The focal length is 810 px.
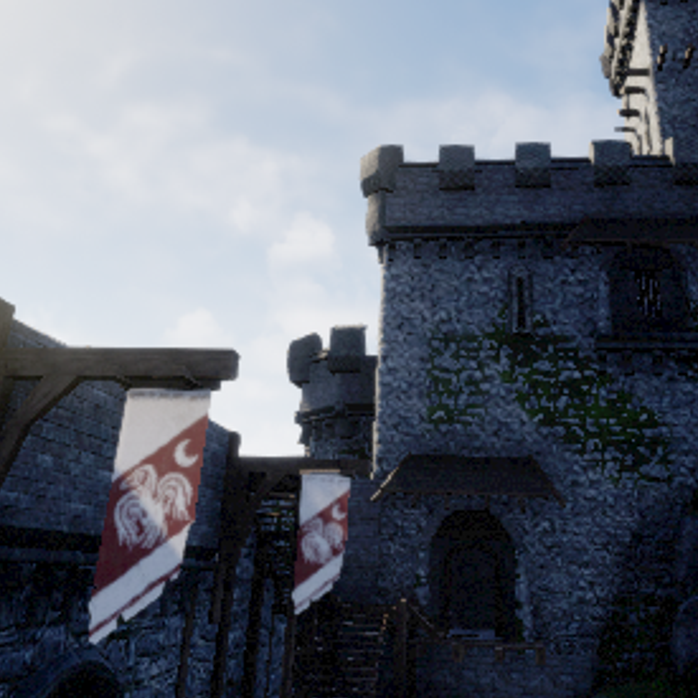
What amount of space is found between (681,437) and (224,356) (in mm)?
22216

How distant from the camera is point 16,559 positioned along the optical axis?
40.0ft

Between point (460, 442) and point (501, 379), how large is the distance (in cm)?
265

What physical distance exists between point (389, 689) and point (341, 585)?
11.0 feet

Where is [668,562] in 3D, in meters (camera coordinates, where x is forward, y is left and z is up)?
(26.52, -10.08, -6.41)

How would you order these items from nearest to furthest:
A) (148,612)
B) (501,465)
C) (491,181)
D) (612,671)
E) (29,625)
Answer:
(29,625)
(148,612)
(612,671)
(501,465)
(491,181)

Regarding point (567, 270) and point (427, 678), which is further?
point (567, 270)

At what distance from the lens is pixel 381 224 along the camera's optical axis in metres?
31.5

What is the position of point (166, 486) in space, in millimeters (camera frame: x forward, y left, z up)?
(10334, 2121, -1511)

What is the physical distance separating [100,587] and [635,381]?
74.2 feet

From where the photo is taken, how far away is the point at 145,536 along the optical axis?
10.2m

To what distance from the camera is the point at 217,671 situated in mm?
21135

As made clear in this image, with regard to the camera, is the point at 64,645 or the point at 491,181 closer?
the point at 64,645

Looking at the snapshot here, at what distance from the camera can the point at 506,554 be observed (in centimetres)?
2902

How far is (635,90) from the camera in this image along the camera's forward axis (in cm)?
3928

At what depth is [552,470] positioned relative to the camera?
93.7 ft

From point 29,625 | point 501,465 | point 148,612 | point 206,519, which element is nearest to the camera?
point 29,625

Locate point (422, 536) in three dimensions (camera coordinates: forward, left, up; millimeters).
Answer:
(28802, -2583, -5975)

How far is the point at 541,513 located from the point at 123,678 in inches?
621

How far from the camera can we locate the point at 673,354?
28636 mm

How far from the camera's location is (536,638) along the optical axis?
2751cm

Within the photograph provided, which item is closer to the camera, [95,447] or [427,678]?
[95,447]

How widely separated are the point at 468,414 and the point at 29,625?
735 inches
